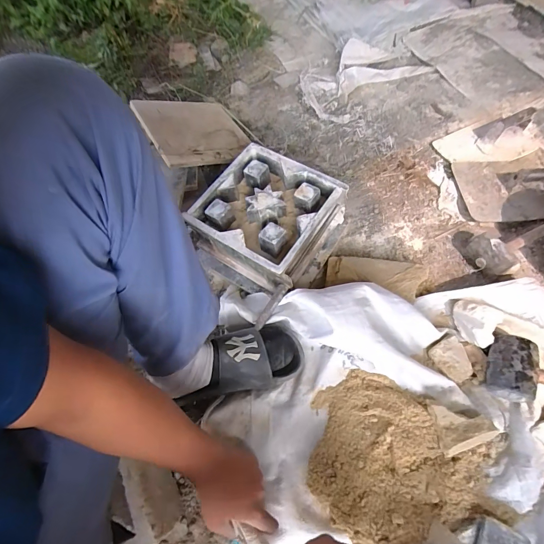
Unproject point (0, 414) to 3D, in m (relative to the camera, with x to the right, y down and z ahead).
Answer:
(-0.189, 0.099, 0.237)

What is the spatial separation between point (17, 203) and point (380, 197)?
0.697 meters

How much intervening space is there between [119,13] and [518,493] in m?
1.461

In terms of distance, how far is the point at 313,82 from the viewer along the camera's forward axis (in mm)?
951

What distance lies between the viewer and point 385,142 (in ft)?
2.746

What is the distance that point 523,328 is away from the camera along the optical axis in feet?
2.015

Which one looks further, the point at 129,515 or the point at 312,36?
the point at 312,36

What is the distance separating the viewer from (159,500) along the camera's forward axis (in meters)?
0.487

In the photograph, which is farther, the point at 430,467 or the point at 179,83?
the point at 179,83

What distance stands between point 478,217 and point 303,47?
76.0 cm

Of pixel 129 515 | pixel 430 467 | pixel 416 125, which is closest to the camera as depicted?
pixel 129 515

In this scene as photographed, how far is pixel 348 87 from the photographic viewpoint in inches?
36.97

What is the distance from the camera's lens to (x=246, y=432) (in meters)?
0.558

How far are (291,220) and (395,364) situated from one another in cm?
32.6

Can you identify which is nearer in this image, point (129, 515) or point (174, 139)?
point (129, 515)

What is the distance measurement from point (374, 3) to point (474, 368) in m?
1.269

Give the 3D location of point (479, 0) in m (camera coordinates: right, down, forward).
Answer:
(0.734, -0.957, 1.127)

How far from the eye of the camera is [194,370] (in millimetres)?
527

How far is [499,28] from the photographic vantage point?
42.02 inches

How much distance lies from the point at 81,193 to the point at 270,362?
383mm

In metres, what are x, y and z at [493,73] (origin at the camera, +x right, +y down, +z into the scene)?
(0.661, -0.592, 0.959)

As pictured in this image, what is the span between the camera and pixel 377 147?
838mm

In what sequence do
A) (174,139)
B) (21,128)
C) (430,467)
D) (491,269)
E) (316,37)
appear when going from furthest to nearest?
1. (316,37)
2. (174,139)
3. (491,269)
4. (430,467)
5. (21,128)
